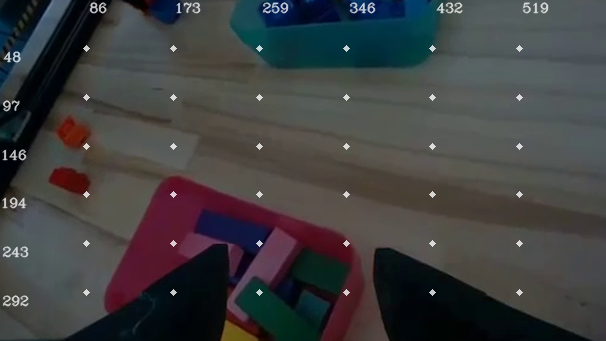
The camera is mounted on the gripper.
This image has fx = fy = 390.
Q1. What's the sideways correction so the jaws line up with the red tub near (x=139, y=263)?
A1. left by 123 mm

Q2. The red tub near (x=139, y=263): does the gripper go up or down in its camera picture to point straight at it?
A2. down

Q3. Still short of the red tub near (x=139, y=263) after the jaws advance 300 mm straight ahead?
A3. no

